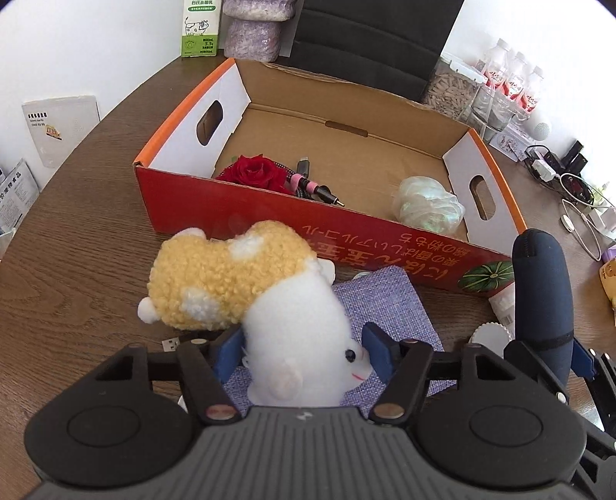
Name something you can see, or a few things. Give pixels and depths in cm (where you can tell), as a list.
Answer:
- red cardboard box (269, 207): 17.4 cm
- crumpled plastic bag (427, 205): 22.0 cm
- purple cloth (389, 300): 19.4 cm
- cable (312, 184)

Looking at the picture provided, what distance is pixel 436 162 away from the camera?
366 mm

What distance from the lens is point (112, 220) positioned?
0.21 meters

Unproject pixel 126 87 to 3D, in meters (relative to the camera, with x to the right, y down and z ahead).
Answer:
(-0.485, -0.461, 0.564)

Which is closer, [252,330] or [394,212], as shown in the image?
[252,330]

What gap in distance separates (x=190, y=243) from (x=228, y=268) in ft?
0.11

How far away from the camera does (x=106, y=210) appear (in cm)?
21.8

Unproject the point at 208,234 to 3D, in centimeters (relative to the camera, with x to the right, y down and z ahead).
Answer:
(-7.3, -1.8, 20.7)

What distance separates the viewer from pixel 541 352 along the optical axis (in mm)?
115

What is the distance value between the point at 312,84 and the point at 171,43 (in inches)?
18.09

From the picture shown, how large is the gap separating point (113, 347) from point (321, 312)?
0.491 ft

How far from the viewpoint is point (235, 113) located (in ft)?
0.97

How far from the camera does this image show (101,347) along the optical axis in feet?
0.52

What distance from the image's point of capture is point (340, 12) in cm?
35.0

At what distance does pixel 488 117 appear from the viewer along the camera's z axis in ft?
1.42

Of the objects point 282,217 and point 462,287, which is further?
point 462,287

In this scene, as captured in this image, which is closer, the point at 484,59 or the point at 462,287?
the point at 462,287

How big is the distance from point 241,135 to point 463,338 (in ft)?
1.02
